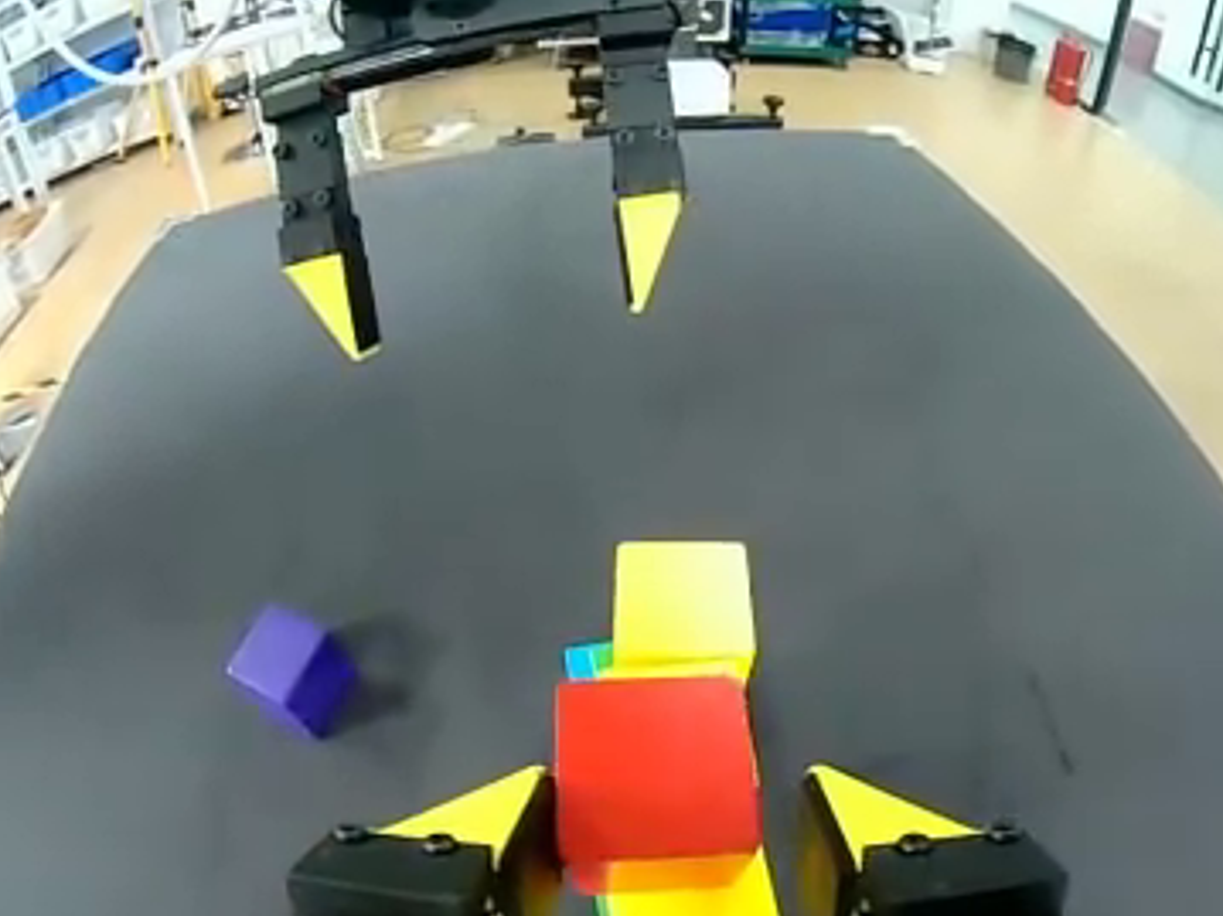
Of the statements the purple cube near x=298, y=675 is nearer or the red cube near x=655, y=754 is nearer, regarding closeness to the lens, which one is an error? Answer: The purple cube is nearer.
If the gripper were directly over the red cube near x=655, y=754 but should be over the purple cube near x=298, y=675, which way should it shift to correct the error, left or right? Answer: Left.
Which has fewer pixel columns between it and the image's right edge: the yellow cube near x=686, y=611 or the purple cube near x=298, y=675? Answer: The yellow cube.
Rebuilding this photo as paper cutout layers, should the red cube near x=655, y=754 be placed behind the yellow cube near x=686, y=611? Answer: No.
